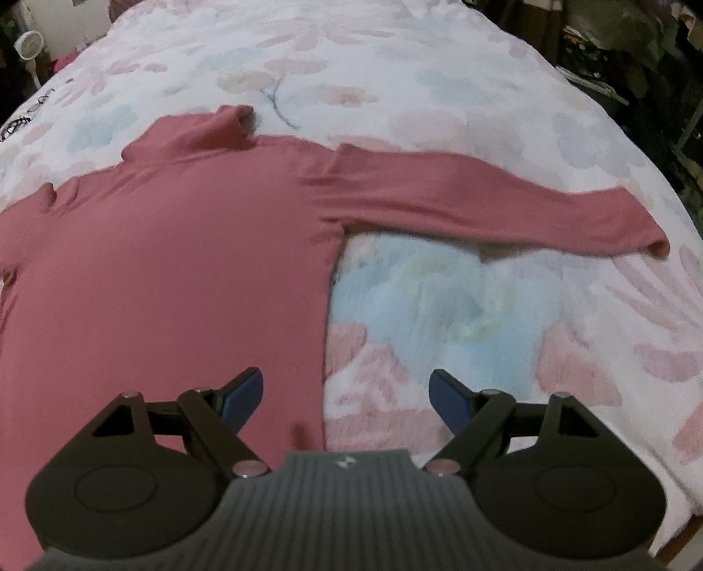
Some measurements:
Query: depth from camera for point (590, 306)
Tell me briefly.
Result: Somewhere near 23.9 centimetres.
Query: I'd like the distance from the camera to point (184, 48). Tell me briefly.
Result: 55.3 centimetres, roughly.
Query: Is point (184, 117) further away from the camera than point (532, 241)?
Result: yep
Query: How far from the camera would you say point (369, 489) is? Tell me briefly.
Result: 5.1 centimetres from the camera.
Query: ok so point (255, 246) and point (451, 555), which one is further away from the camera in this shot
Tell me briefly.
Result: Point (255, 246) is farther.
